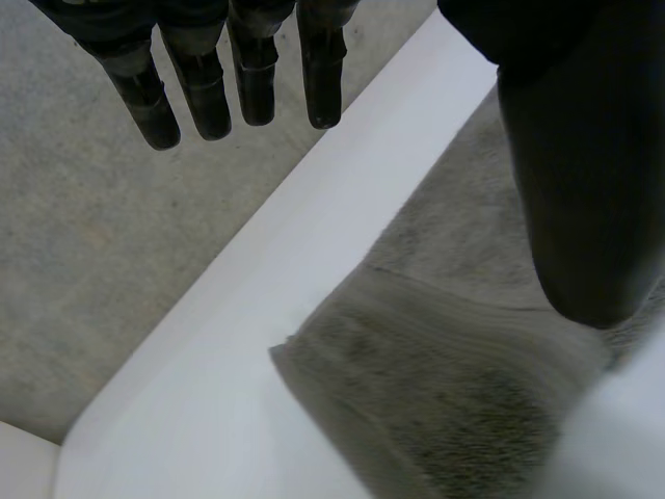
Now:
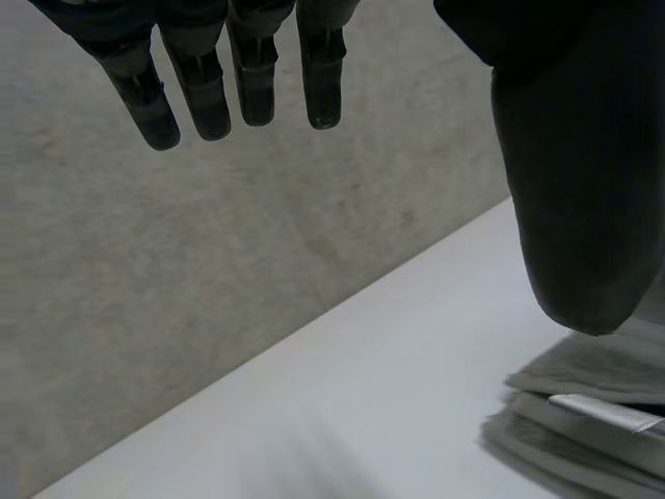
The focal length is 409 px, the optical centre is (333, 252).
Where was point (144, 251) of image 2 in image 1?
[97, 140]
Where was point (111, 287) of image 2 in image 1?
[80, 188]
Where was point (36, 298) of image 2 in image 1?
[8, 220]
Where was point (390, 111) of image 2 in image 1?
out of view
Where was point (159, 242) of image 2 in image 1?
[109, 127]
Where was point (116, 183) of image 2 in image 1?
[31, 71]
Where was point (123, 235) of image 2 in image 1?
[66, 129]
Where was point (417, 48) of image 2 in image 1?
out of view
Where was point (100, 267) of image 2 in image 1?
[59, 170]
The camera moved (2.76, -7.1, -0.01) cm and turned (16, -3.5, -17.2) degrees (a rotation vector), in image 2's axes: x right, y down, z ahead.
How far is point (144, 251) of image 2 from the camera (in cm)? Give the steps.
Match in image 1: (97, 140)
Lens distortion: small
With the camera's turn undone = (97, 140) rotated by (-16, 3.5, 17.2) degrees = (164, 202)
Shift in y = 202 - 251 = -49 px
Pixels from centre = 202 - 252 = -50 px
Depth = (focal length * move down - pixels from centre * move ahead) / shift = (409 * (-7.1) - (-50) * (-0.01)) / (-49) = (-2903.9 - 0.5) / (-49) = -2904.4 / (-49) = 59.3 cm
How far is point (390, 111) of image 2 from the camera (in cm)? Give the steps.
Match in image 1: out of view, so can't triangulate
Depth ≈ 73.3 cm
